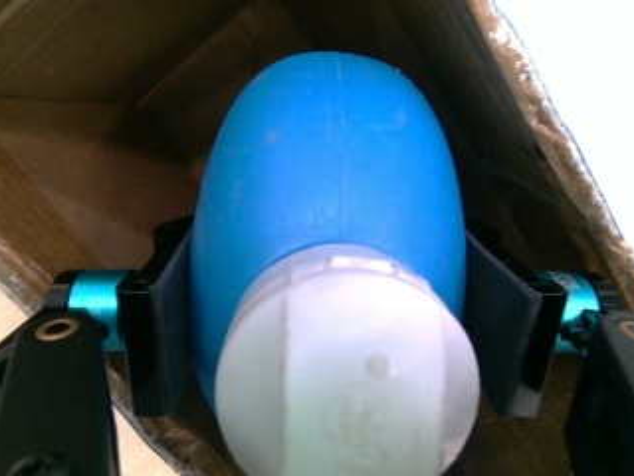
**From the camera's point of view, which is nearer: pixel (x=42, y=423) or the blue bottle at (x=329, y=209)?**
Pixel (x=42, y=423).

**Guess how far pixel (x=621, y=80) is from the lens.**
237mm.

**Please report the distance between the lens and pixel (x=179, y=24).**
172mm.

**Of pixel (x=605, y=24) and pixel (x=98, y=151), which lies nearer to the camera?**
Pixel (x=98, y=151).

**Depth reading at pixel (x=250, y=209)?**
79mm.

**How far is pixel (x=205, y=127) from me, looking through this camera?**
237mm.

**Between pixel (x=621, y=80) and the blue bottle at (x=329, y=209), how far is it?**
237mm.

